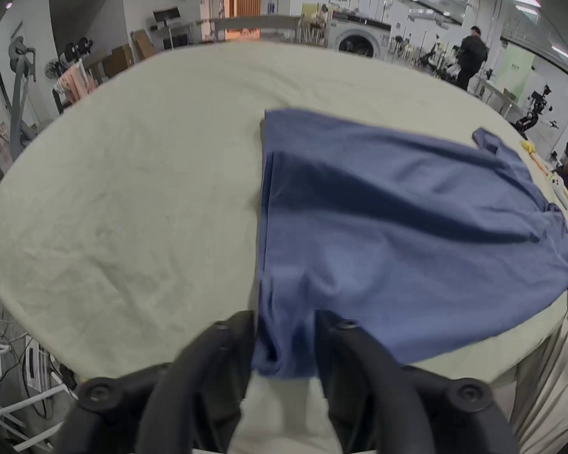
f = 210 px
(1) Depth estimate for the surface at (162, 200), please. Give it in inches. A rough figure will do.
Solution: About 7 inches from the camera.
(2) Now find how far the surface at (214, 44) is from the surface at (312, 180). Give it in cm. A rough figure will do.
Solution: Around 102 centimeters, point to point.
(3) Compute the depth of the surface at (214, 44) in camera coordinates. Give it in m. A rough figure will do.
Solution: Close to 0.71 meters.
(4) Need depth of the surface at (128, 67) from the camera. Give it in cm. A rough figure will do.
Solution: Around 295 centimeters.
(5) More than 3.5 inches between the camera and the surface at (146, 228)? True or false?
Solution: True
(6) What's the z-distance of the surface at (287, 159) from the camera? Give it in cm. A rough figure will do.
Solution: Somewhere near 19 centimeters.
